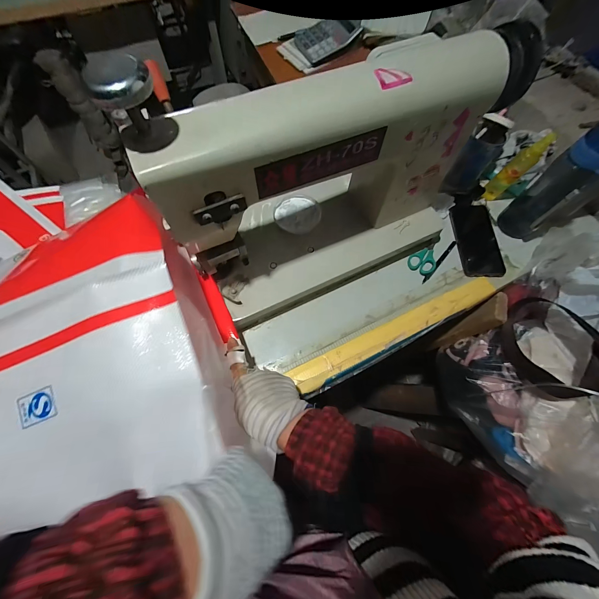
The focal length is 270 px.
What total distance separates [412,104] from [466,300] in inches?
14.21

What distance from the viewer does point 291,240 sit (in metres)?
0.495

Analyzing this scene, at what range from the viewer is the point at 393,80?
0.289m

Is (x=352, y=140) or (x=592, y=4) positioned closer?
(x=352, y=140)

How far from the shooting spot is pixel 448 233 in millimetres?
569

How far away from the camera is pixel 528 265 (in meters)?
0.527

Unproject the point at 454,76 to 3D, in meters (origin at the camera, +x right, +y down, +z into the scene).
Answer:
(0.178, -0.257, 0.306)

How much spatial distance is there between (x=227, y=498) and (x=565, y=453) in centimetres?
53.7

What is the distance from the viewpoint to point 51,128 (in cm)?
168.8

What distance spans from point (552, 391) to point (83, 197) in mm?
987

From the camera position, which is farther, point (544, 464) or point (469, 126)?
point (544, 464)

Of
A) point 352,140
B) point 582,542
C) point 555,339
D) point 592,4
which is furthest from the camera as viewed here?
point 592,4

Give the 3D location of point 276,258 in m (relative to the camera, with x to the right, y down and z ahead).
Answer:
(-0.042, -0.075, 0.481)

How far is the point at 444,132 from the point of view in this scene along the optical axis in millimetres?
360

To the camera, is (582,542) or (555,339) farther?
(555,339)

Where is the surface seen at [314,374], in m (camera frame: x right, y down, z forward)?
(0.026, 0.127, 0.451)

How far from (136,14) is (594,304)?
6.438 feet

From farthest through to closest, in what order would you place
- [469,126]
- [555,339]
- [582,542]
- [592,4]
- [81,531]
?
[592,4] → [555,339] → [469,126] → [582,542] → [81,531]

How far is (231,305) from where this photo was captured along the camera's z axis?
0.444 m

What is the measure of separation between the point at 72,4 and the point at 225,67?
0.667m

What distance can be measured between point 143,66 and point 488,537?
0.472 meters

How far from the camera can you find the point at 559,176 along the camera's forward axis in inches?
19.11

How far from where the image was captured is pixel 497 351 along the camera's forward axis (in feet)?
1.765
